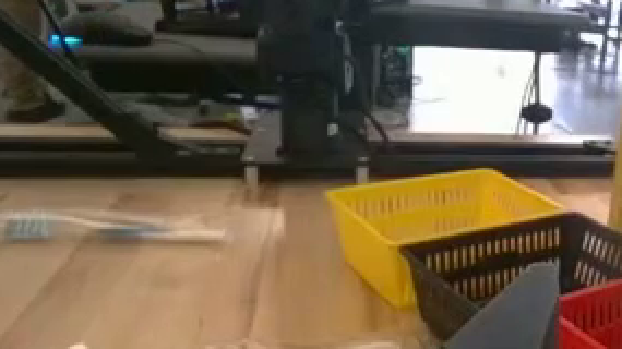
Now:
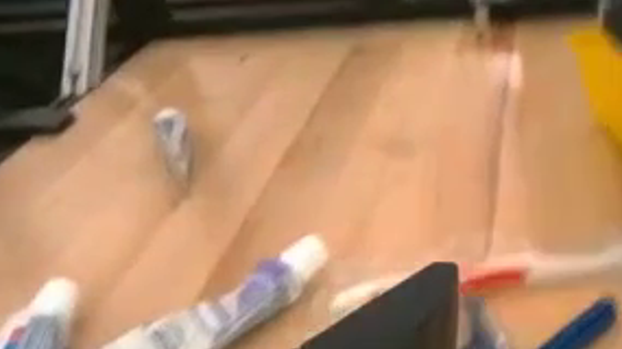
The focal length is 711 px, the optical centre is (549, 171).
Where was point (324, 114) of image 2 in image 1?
[89, 250]
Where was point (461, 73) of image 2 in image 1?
[228, 221]
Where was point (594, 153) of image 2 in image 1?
[341, 285]
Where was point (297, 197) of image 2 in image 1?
[60, 317]
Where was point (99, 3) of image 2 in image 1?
out of view
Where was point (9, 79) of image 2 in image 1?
out of view
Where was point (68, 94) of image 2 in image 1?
out of view
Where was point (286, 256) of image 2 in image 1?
out of view
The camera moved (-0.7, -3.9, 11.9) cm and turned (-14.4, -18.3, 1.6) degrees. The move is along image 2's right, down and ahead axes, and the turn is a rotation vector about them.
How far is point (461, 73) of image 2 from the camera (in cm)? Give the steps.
Same point in image 1: (228, 221)
Lens distortion: small
Without the rotation = (228, 221) rotated by (14.4, 18.3, -1.6) degrees = (472, 48)
Disparity in y = 48 - 73 = -25 px
Pixels from centre = 48 - 171 = -123 px
Depth = (focal length × move down - pixels from centre × move ahead) / disparity = (711 × (-3.9) - (-123) × 11.9) / (-25) = (-2772.9 - (-1463.7)) / (-25) = -1309.2 / (-25) = 52.4 cm
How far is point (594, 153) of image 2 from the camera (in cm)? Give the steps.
Same point in image 1: (341, 285)
Lens distortion: small
Without the rotation = (341, 285) rotated by (14.4, 18.3, -1.6) degrees = (576, 105)
Disparity in y = 105 - 153 = -48 px
Pixels from centre = 105 - 171 = -66 px
Depth = (focal length × move down - pixels from centre × move ahead) / disparity = (711 × (-3.9) - (-66) × 11.9) / (-48) = (-2772.9 - (-785.4)) / (-48) = -1987.5 / (-48) = 41.4 cm
